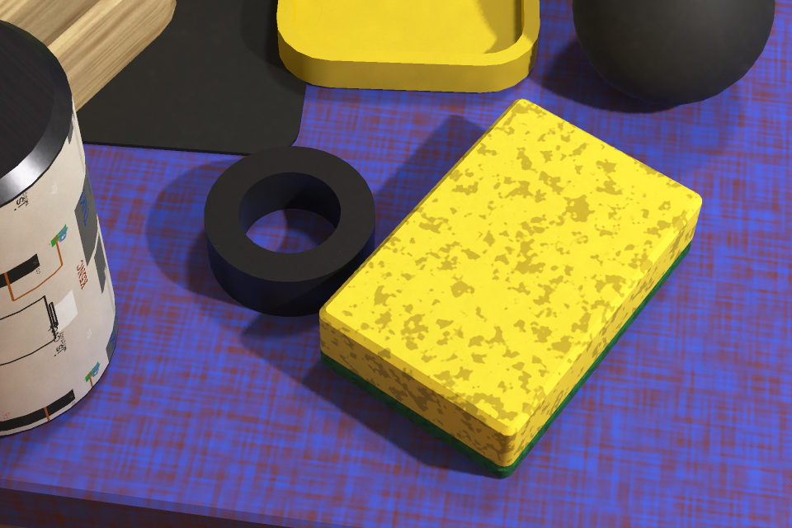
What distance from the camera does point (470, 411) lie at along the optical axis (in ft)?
1.574

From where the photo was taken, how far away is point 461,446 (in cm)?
49.7

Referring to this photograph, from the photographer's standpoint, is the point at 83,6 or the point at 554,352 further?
the point at 83,6

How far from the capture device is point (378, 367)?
1.627 ft

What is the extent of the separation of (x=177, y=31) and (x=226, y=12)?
0.063 feet

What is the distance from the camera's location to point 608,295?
0.502 m

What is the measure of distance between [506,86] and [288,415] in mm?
148

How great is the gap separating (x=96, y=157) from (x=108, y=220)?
0.027 m

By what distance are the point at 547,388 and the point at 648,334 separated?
0.058 m

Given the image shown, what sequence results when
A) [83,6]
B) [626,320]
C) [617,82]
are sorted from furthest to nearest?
1. [83,6]
2. [617,82]
3. [626,320]

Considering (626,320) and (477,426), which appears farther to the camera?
(626,320)

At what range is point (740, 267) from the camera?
54.3cm

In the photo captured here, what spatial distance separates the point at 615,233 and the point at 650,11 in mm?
74

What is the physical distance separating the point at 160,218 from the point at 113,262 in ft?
0.074

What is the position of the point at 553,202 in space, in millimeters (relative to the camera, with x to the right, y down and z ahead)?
(48, -19, 522)

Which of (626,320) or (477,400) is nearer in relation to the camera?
(477,400)

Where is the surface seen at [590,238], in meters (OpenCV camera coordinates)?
(0.059, -0.008, 0.514)

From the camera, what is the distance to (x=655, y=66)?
0.542 m

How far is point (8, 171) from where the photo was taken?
421 millimetres

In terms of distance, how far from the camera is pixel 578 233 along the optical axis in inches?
20.29

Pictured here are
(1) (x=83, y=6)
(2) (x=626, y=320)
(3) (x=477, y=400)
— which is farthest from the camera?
(1) (x=83, y=6)

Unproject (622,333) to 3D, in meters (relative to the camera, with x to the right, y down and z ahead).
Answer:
(0.070, 0.022, 0.525)

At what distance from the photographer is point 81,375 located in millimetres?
497
